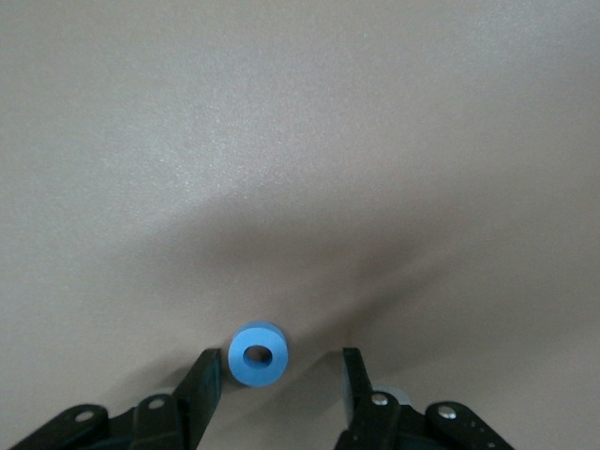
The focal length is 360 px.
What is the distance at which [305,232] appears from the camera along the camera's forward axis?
0.496 ft

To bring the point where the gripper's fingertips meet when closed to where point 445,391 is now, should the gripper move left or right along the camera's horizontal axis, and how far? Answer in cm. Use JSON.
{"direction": "right", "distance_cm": 7.4}

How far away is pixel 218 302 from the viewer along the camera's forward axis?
0.492 ft

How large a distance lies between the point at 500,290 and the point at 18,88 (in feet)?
0.701

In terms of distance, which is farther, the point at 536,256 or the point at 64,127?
the point at 536,256

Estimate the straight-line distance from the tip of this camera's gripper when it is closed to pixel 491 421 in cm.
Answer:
10.0

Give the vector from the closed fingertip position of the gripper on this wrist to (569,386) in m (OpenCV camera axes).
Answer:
(0.134, 0.011, 0.003)

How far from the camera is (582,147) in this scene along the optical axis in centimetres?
15.9

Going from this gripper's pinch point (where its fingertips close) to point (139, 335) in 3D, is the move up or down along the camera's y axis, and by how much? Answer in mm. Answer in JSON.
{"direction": "up", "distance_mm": 19}

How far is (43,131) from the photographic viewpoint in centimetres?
13.9

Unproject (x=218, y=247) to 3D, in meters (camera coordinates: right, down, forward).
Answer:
(-0.034, 0.007, 0.148)

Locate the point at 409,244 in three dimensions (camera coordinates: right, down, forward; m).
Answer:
(0.045, 0.006, 0.156)

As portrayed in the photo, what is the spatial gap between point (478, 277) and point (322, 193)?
0.258ft

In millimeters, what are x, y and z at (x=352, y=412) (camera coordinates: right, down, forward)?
(17, 60, 119)

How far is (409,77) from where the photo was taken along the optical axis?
5.92 inches

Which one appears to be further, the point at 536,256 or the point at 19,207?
the point at 536,256

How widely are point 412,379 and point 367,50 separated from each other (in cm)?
14.2

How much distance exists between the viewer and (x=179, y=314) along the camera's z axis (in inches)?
5.87

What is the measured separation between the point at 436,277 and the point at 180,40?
0.143 metres

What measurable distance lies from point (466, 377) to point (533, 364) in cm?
3.3

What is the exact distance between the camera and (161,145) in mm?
144

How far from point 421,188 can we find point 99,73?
0.137 meters

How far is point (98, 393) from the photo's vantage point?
0.487 feet

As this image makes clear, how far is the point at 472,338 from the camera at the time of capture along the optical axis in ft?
0.529
